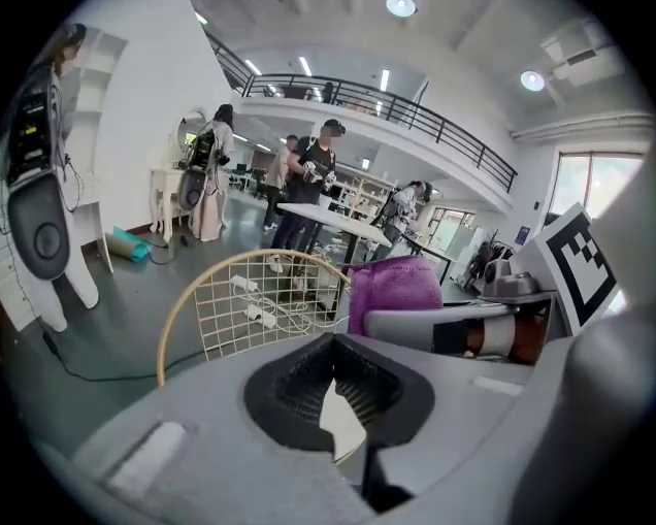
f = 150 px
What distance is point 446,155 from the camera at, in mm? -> approximately 2441mm
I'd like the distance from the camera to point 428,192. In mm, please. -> approximately 1716mm
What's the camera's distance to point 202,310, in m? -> approximately 0.844m
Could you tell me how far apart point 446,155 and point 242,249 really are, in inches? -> approximately 165.4in
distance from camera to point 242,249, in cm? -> approximately 171.2cm
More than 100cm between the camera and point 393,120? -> yes
